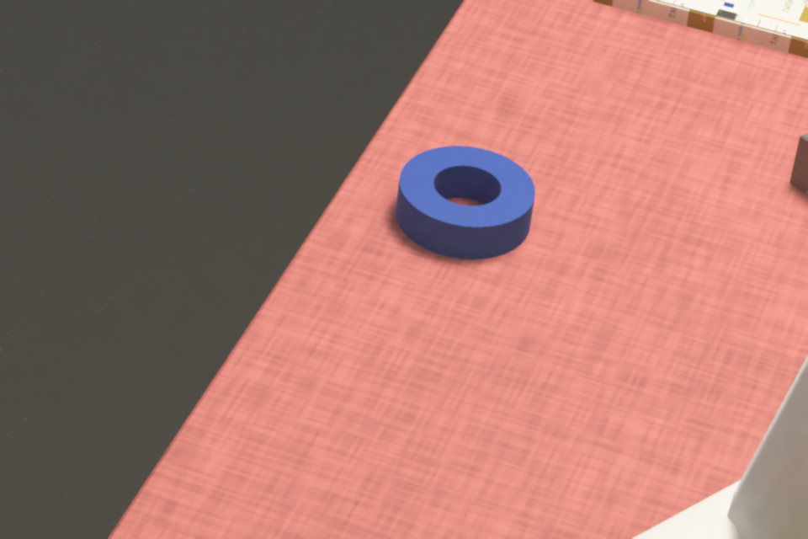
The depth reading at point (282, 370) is 126 centimetres.
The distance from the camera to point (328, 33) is 278 centimetres.
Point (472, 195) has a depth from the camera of 138 centimetres.
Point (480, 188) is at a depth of 137 centimetres.
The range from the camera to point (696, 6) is 151 centimetres.
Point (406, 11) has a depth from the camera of 282 centimetres.
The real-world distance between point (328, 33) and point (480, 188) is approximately 142 centimetres.
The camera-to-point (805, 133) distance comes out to 140 centimetres.
